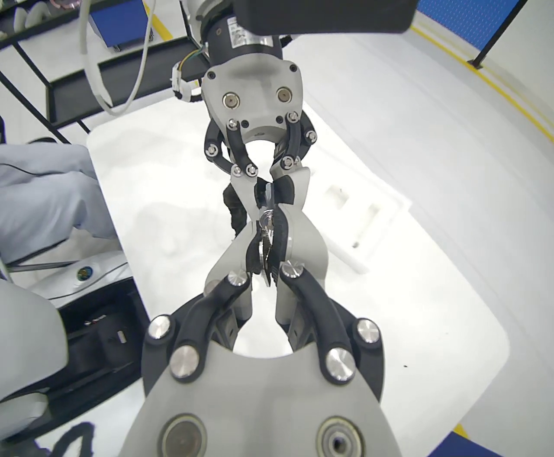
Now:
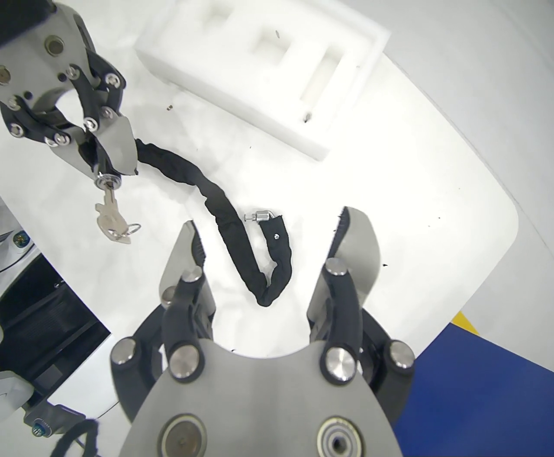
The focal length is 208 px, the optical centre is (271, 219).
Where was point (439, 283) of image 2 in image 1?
[446, 389]
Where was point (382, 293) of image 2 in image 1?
[401, 391]
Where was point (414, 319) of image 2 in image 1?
[426, 420]
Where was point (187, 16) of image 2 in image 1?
hidden
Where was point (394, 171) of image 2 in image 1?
[412, 291]
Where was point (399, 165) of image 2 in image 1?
[415, 286]
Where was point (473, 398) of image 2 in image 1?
out of view
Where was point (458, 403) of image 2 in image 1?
out of view
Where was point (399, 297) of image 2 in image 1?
[415, 397]
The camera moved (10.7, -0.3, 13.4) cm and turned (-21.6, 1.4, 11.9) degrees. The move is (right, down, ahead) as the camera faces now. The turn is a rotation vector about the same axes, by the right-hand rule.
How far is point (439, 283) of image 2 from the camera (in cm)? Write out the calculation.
Match in image 1: (446, 389)
Lens distortion: too large to triangulate
Estimated depth ≈ 31.3 cm
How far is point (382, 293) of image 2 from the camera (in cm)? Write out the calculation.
Match in image 1: (401, 391)
Lens distortion: too large to triangulate
Estimated depth ≈ 31.0 cm
